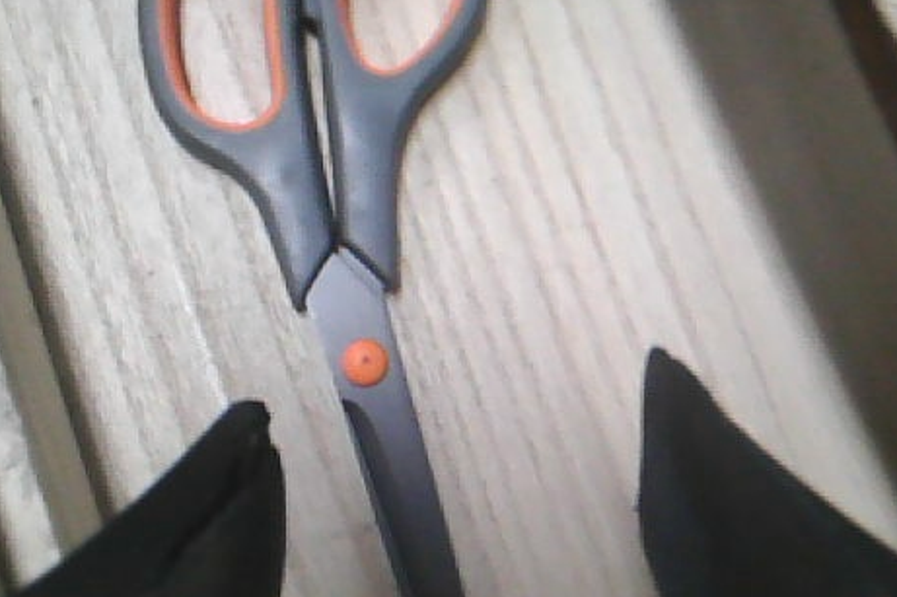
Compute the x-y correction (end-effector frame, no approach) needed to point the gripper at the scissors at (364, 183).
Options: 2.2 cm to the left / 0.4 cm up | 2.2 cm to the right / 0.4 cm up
2.2 cm to the left / 0.4 cm up

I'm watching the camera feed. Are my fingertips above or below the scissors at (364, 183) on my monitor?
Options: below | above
below

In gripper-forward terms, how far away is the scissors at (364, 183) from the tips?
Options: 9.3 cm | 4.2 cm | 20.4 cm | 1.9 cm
9.3 cm

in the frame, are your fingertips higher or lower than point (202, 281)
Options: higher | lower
lower

